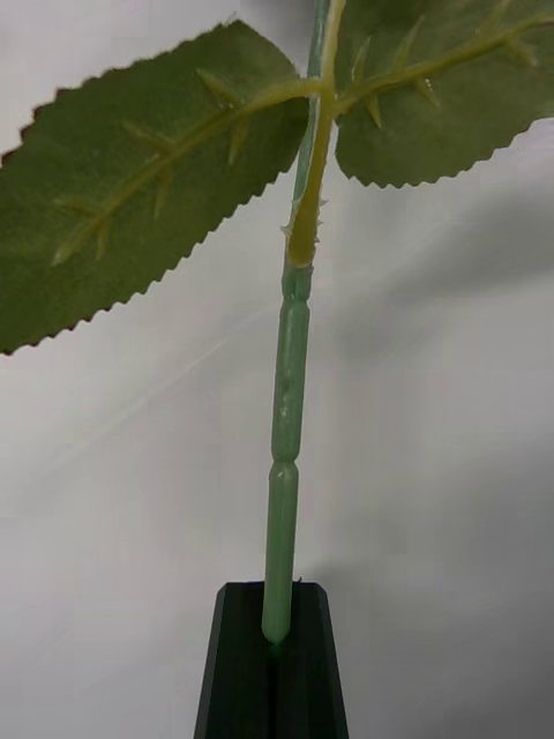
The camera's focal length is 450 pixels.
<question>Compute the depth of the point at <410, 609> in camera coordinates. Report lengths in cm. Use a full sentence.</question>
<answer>The camera sees the point at <410, 609> at a depth of 13.1 centimeters.</answer>
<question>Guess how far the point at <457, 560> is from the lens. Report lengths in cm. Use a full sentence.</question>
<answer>The estimated depth of the point at <457, 560> from the camera is 13.0 centimeters.</answer>
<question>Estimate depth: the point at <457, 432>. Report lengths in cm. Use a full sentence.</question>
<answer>The distance between the lens and the point at <457, 432> is 13.1 centimeters.</answer>
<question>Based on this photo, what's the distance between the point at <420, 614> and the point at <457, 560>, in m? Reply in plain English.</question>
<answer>Straight-line distance, the point at <420, 614> to the point at <457, 560>: 0.019 meters.</answer>
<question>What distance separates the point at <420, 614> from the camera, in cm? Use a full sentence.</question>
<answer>The z-distance from the camera to the point at <420, 614> is 13.1 centimeters.</answer>
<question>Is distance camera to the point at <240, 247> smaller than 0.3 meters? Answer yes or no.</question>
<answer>Yes</answer>
